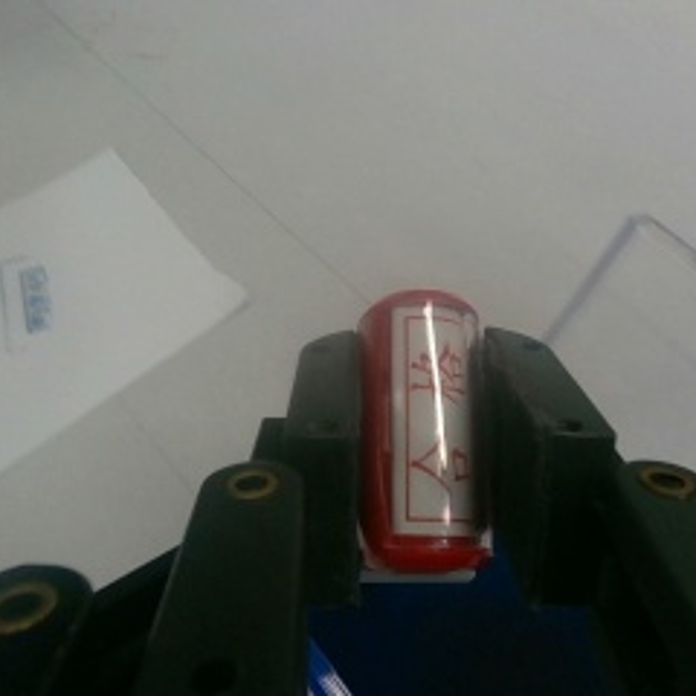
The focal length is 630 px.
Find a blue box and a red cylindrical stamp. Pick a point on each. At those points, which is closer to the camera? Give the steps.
Blue box: at (433, 645), depth ≈ 16.6 cm
Red cylindrical stamp: at (419, 436), depth ≈ 9.0 cm
Comparison: 9.0 < 16.6
Closer to the camera: red cylindrical stamp
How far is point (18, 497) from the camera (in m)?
0.198
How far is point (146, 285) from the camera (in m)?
0.241
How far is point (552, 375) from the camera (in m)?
0.088
